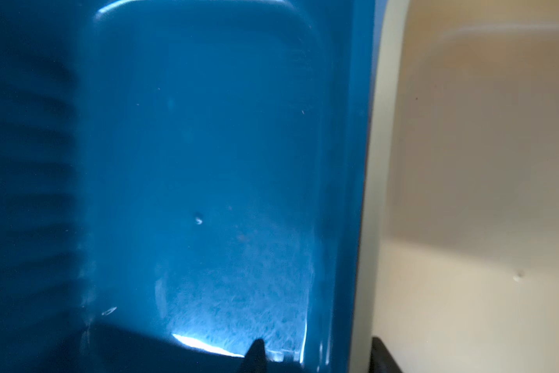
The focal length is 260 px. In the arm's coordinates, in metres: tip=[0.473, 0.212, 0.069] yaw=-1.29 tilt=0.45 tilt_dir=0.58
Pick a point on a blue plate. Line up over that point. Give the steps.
Blue plate: pixel (151, 93)
Where the gripper would land: (321, 298)
Offset right in the image ~ -0.095 m
Offset up in the image ~ 0.103 m
Image right, in the arm's axes = (cos(yaw), sin(yaw)) = (cos(-1.29), sin(-1.29)) = (0.277, -0.961)
Image up, in the arm's axes = (-sin(yaw), cos(yaw)) = (0.961, 0.277)
Move = offset right * image right + offset up * image up = -0.095 * (0.277, -0.961) + 0.103 * (0.961, 0.277) = (0.073, 0.120) m
New position = tip + move = (0.473, 0.212) + (0.073, 0.120) = (0.546, 0.332) m
Distance to move = sqrt(0.073**2 + 0.120**2) = 0.140 m
Lined up before the move (within 0.02 m)? 0.140 >= 0.02, so no
